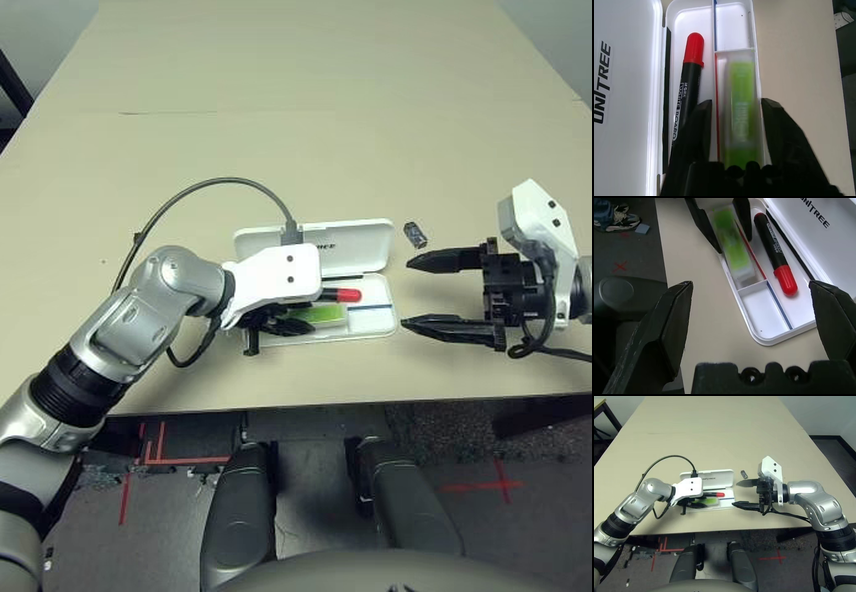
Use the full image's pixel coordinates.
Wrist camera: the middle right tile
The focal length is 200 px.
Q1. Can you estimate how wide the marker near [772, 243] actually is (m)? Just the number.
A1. 0.016

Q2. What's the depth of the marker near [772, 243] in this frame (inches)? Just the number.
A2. 9.5

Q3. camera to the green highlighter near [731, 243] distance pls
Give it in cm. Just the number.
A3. 23.5

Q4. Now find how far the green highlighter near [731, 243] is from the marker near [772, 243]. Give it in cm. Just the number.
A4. 4.9

